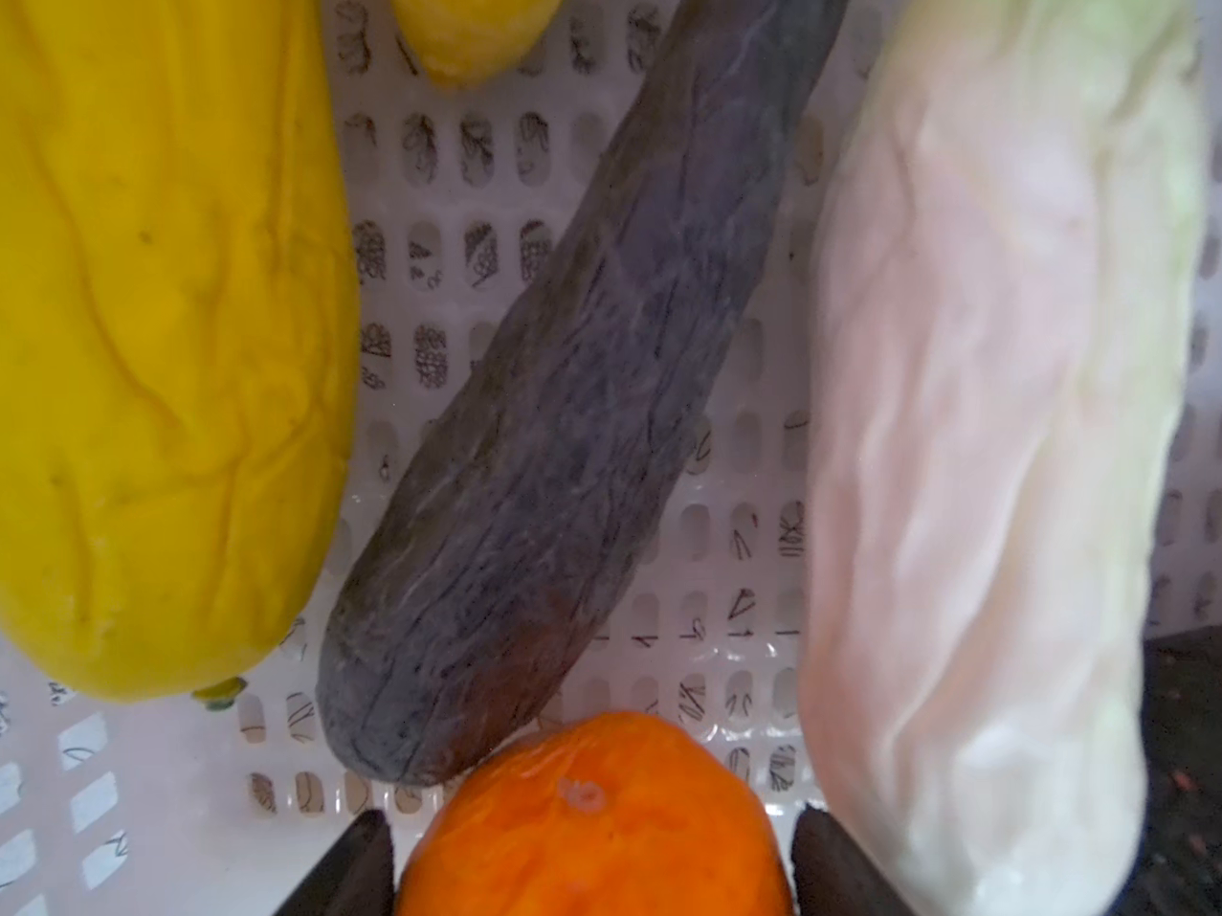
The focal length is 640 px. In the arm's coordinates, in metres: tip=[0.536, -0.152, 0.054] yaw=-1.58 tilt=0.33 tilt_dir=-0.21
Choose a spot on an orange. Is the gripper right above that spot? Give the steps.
Orange: at (588, 891)
Spot straight below the gripper: (591, 850)
Gap right in the picture: about -0.002 m
Gap up in the picture: about 0.009 m, ignoring height (the point only appears below the landing spot because of the viewpoint)
Picture right, in the arm's axes = (cos(yaw), sin(yaw)) = (cos(-1.58), sin(-1.58)) = (-0.009, -1.000)
Picture up, in the arm's axes = (-sin(yaw), cos(yaw)) = (1.000, -0.009)
Move = gap right * picture right + gap up * picture up = -0.002 * (-0.009, -1.000) + 0.009 * (1.000, -0.009) = (0.009, 0.002) m
Goal = tip + move = (0.536, -0.152) + (0.009, 0.002) = (0.545, -0.150) m
Distance to move = sqrt(0.009^2 + 0.002^2) = 0.009 m
Lined up (within 0.02 m)? 0.009 < 0.02, so yes
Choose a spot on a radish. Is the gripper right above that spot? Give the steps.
Radish: at (988, 422)
Spot straight below the gripper: (591, 850)
Gap right in the picture: about 0.047 m
Gap up in the picture: about 0.058 m
Picture right, in the arm's axes = (cos(yaw), sin(yaw)) = (cos(-1.58), sin(-1.58)) = (-0.009, -1.000)
Picture up, in the arm's axes = (-sin(yaw), cos(yaw)) = (1.000, -0.009)
Move = gap right * picture right + gap up * picture up = 0.047 * (-0.009, -1.000) + 0.058 * (1.000, -0.009) = (0.058, -0.048) m
Goal = tip + move = (0.536, -0.152) + (0.058, -0.048) = (0.594, -0.200) m
Distance to move = sqrt(0.058^2 + (-0.048)^2) = 0.075 m
Lined up (within 0.02 m)? 0.075 >= 0.02, so no
